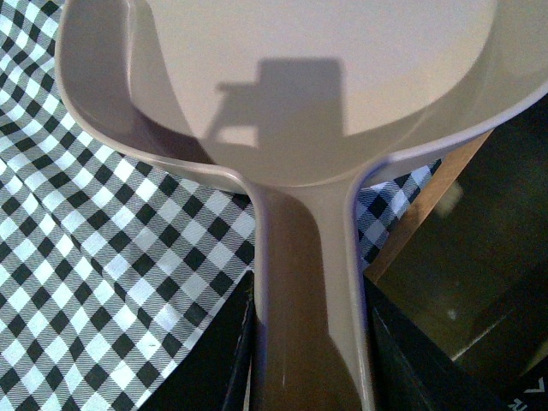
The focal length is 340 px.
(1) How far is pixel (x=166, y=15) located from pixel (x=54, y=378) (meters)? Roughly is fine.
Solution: 0.21 m.
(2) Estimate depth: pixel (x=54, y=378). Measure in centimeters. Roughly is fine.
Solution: 18 cm.
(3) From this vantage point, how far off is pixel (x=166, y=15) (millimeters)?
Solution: 194 mm.
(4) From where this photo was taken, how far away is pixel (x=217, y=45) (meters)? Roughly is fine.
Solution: 0.19 m.
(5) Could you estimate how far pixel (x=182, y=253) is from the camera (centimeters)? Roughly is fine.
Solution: 18 cm.
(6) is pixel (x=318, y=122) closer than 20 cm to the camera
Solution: Yes.
